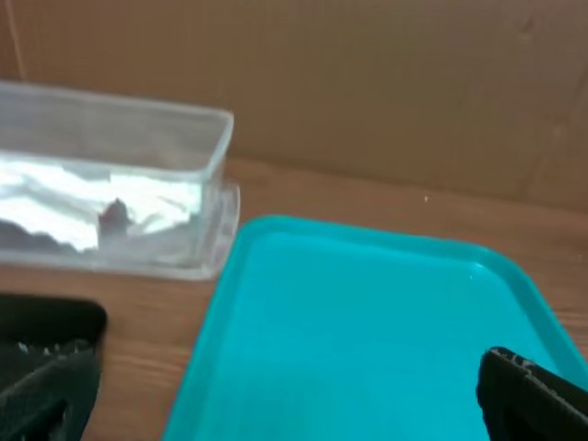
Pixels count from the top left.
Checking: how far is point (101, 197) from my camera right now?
0.374 metres

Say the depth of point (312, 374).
0.288 metres

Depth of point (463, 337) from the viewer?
0.342 metres

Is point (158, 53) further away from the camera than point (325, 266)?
Yes

